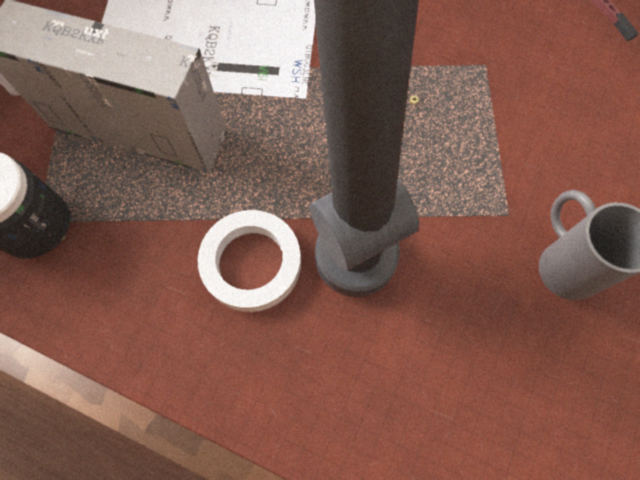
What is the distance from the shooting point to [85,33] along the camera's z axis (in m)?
0.508

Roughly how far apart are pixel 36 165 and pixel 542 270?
0.622 m

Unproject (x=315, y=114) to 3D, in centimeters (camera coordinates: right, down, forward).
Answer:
(-0.6, -16.2, 65.2)

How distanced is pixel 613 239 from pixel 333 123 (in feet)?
1.240

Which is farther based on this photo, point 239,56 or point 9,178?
point 239,56

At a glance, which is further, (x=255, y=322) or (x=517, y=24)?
(x=517, y=24)

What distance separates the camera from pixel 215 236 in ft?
1.866

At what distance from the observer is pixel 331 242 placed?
1.510 feet

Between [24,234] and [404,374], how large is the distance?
0.430 metres

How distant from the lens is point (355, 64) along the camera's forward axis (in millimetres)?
268

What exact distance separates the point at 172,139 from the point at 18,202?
0.549 ft

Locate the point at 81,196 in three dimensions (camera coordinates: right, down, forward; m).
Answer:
(-0.290, -0.053, 0.614)

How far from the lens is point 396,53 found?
26.7 centimetres

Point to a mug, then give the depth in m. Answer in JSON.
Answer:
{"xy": [577, 256], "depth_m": 0.495}

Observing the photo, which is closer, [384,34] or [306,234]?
[384,34]

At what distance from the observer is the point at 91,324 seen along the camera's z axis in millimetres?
561

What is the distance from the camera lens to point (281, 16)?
70.7 cm

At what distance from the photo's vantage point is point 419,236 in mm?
594
